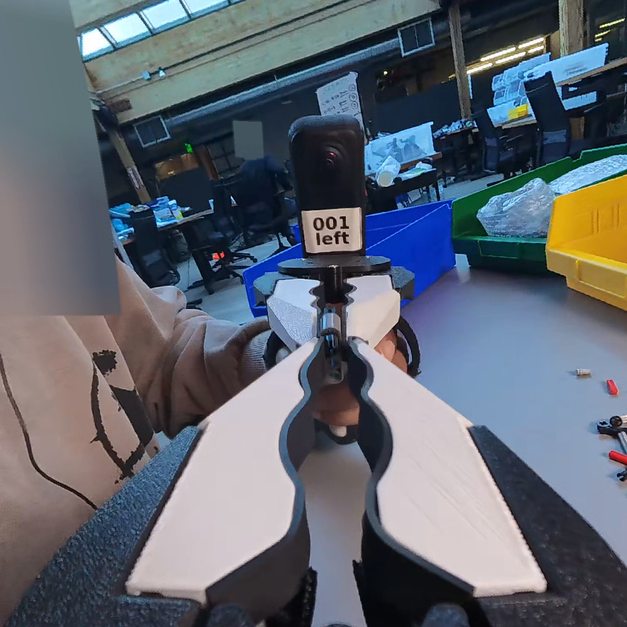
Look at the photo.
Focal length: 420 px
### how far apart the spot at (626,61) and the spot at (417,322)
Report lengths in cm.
About 321.6 centimeters apart.

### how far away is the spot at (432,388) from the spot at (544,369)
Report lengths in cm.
I get 9.7 centimeters.

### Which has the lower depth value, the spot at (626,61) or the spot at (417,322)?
Going with the spot at (417,322).

